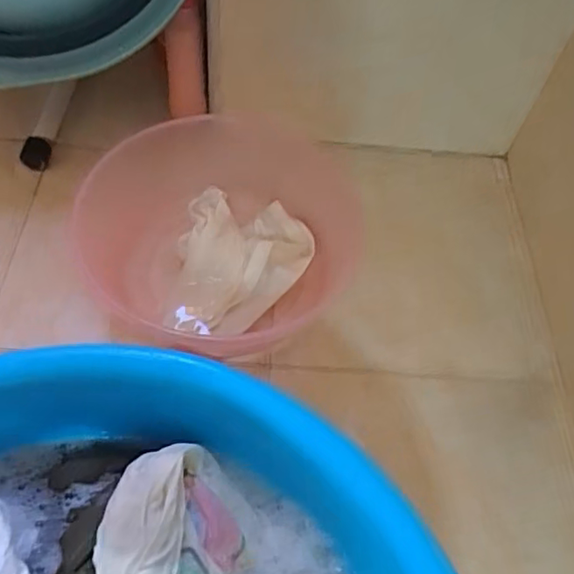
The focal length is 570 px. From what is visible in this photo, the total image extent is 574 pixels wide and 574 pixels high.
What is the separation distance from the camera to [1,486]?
0.42 m

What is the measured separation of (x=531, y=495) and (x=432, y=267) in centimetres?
27.2

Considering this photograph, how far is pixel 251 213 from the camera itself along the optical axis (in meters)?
0.68

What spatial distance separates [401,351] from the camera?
0.62 meters

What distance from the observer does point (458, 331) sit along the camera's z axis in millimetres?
645

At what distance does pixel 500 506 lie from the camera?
54.2 centimetres

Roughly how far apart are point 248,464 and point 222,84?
52.7cm

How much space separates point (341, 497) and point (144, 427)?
0.523 ft

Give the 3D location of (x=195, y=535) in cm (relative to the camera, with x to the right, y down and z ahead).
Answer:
(-6.3, 17.1, 39.1)

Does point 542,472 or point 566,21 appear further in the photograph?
point 566,21

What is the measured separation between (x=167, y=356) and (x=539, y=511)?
0.39 m

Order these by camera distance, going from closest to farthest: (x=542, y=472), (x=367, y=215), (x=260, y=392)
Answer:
1. (x=260, y=392)
2. (x=542, y=472)
3. (x=367, y=215)

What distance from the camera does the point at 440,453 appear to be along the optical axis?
56.5cm

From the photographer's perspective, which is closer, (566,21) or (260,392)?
(260,392)

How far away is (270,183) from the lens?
757mm

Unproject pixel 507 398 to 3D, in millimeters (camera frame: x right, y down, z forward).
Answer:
(233, 118, 604)

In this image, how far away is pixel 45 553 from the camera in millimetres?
409

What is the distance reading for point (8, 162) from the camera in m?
0.73

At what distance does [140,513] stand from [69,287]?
33.5 cm

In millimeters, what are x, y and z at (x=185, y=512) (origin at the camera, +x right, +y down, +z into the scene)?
(-69, 154, 389)

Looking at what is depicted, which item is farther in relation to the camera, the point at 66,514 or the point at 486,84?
the point at 486,84

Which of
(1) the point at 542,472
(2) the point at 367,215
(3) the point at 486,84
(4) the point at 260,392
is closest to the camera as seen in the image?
(4) the point at 260,392

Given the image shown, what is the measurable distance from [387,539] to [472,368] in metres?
0.27
